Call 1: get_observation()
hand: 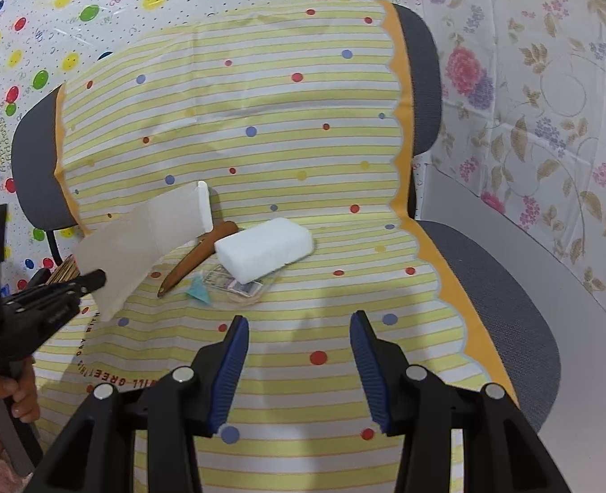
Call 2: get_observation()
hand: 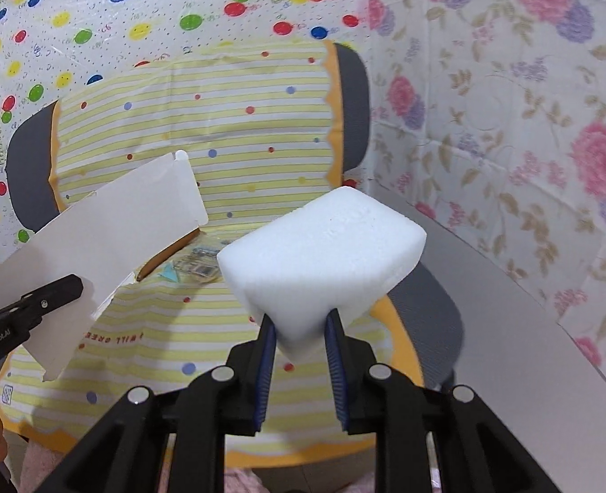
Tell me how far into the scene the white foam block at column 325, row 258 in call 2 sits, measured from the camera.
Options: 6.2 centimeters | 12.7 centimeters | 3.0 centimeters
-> 12.7 centimeters
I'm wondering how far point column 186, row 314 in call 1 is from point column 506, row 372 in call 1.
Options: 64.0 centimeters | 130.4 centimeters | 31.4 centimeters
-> 31.4 centimeters
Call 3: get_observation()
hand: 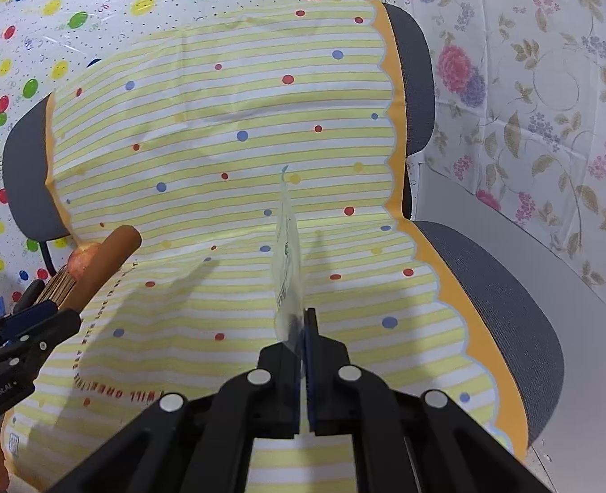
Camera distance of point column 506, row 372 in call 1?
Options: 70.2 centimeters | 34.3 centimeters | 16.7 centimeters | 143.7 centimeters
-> 16.7 centimeters
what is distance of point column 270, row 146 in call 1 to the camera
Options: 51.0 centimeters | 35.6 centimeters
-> 35.6 centimeters
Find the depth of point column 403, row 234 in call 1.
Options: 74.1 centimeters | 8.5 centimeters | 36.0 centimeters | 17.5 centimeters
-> 36.0 centimeters
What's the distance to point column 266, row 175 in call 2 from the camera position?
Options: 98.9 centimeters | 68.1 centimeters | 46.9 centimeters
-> 46.9 centimeters
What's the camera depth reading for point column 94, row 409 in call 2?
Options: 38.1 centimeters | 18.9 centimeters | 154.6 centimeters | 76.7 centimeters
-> 18.9 centimeters
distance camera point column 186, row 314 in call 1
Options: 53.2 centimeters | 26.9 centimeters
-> 26.9 centimeters
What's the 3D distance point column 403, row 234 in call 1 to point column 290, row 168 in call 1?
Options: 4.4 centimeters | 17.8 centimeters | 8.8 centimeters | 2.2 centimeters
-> 17.8 centimeters
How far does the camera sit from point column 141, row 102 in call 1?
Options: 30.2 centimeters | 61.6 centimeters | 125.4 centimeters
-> 30.2 centimeters
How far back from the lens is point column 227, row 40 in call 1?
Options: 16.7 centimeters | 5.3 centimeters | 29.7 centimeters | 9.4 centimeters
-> 29.7 centimeters
